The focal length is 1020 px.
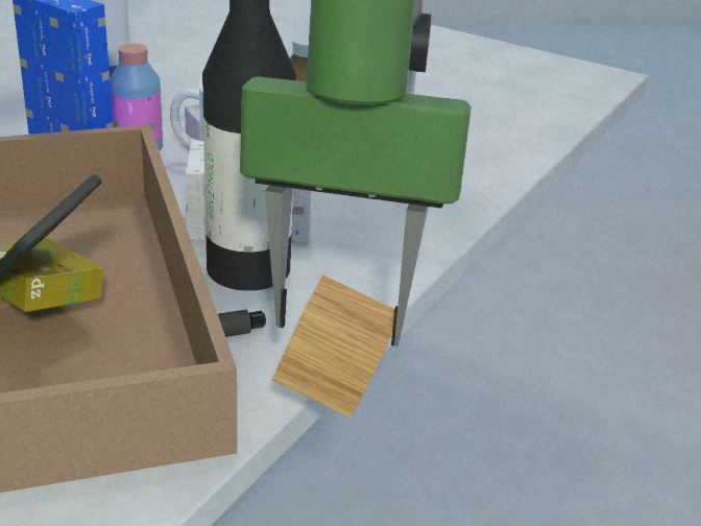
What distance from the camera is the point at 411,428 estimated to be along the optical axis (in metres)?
1.820

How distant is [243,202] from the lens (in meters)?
0.842

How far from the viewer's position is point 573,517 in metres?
1.660

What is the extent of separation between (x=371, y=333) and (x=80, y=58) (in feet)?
1.490

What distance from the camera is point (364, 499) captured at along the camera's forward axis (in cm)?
166.4

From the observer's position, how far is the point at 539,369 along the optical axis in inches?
78.29

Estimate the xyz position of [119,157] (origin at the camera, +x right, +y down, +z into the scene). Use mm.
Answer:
(-227, -104, 990)

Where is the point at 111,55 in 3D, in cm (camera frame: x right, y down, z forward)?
(-28.9, -25.0, 121.8)

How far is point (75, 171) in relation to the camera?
98.4 cm

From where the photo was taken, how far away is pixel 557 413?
1.879 meters

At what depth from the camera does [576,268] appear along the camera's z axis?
231.7 cm

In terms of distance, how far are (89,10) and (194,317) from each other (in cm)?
34.5

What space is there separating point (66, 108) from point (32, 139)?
0.174 ft

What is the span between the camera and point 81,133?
0.968 metres

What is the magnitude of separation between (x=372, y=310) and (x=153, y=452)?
0.178 meters

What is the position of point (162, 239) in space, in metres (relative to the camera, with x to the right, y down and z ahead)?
(-0.171, -0.021, 0.915)

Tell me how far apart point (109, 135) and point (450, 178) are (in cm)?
46.7
